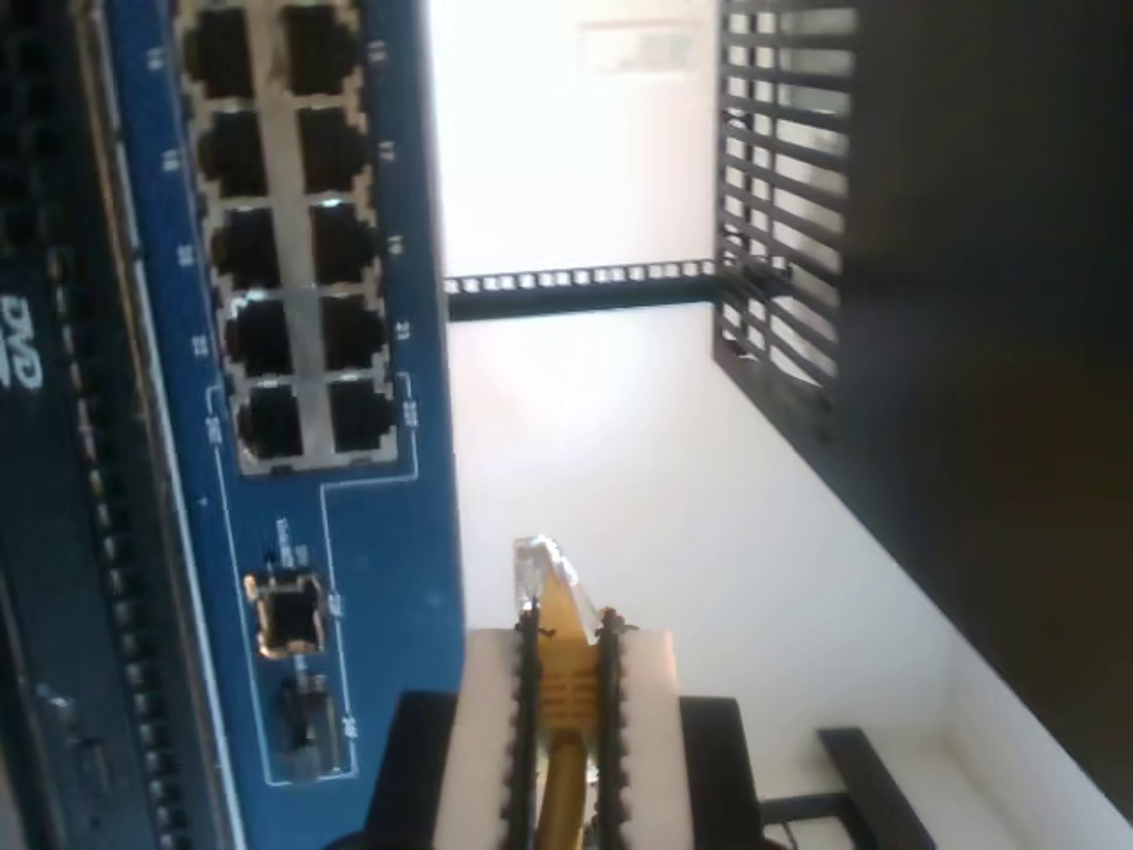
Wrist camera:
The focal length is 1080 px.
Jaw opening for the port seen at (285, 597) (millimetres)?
11 mm
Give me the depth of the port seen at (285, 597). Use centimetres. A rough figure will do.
19 cm
